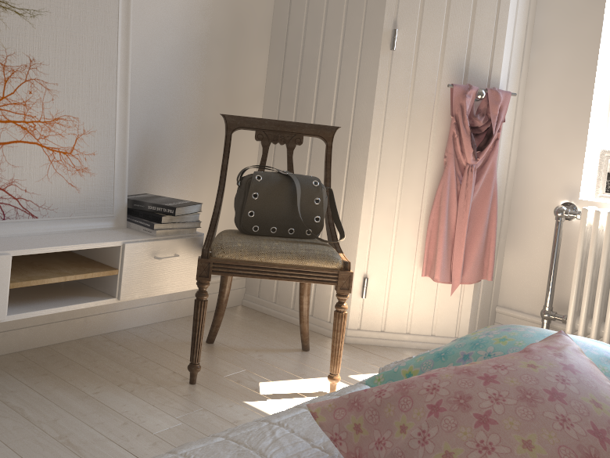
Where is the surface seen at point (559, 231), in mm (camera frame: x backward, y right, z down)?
(-2916, 1057, 6)

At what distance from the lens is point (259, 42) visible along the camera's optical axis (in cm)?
307

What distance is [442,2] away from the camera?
9.03ft

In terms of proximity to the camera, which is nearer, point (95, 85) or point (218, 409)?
point (218, 409)

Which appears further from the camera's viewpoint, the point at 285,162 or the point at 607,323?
the point at 285,162

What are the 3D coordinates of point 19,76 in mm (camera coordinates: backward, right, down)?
(-2120, -904, -480)

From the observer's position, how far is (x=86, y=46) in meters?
2.30

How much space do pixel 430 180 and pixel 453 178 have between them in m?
0.10

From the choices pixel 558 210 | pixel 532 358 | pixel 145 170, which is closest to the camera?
pixel 532 358

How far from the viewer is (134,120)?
2618mm

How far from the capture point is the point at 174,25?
8.77 feet

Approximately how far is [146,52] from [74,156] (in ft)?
1.80

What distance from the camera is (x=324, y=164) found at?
2.97 meters

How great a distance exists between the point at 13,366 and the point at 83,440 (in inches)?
22.2

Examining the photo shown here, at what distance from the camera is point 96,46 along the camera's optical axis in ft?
7.64

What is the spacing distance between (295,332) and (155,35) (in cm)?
136

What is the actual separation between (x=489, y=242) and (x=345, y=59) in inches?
38.5

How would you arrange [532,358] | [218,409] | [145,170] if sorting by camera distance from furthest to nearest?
[145,170] > [218,409] > [532,358]

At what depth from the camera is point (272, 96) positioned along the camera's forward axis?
3.13m

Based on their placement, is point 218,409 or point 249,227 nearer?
point 218,409

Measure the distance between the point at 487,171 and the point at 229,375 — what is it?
1.33 m

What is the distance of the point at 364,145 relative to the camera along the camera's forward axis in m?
2.84

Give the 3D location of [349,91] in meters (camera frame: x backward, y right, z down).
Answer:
(-2.87, 0.19, -0.58)
